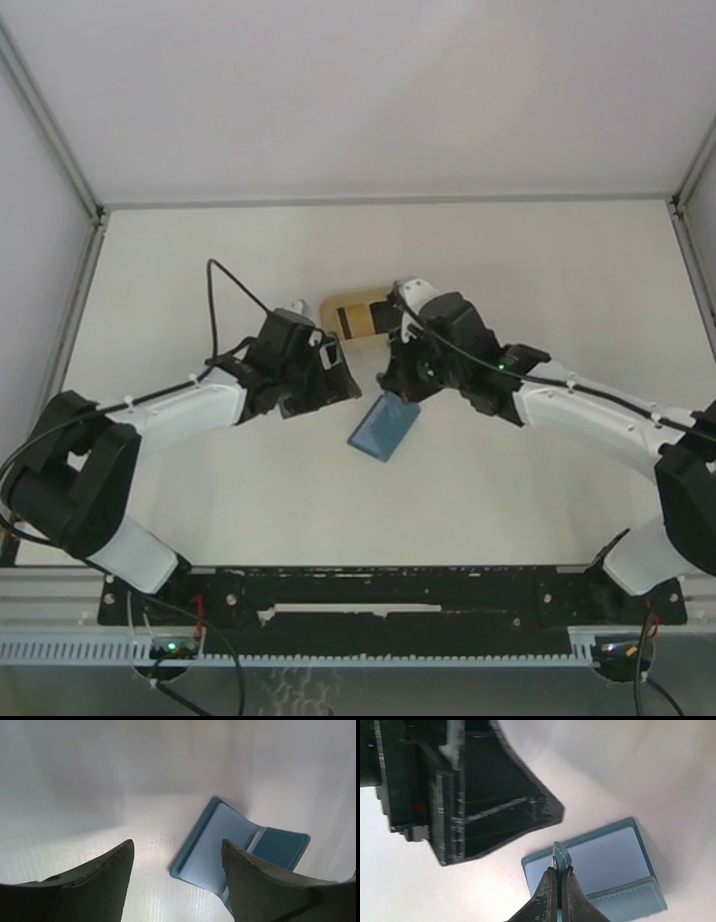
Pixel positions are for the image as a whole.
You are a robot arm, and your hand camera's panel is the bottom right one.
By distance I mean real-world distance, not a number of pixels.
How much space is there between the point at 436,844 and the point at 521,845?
0.431 ft

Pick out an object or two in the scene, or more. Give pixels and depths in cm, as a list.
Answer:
- open blue card holder (601, 867): 24.0 cm

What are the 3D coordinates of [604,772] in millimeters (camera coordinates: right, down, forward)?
(55, -39, 257)

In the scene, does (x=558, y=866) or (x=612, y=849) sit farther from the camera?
(x=612, y=849)

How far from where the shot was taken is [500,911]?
11.33 inches

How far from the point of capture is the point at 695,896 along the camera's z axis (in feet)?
0.73

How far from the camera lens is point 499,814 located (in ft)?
0.58

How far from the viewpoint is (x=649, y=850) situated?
23.9cm

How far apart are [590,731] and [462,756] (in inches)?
6.17

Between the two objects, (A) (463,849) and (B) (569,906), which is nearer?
(B) (569,906)

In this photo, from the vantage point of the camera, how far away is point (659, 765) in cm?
24.0

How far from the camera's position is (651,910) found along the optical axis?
8.73 inches

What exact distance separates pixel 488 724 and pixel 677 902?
0.614 ft

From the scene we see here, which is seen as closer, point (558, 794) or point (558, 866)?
point (558, 866)

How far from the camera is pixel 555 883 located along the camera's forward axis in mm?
122

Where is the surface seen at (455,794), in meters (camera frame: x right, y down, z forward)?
(-0.036, -0.012, 0.141)

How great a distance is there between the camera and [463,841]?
0.512 ft

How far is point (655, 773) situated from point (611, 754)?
1.51 inches
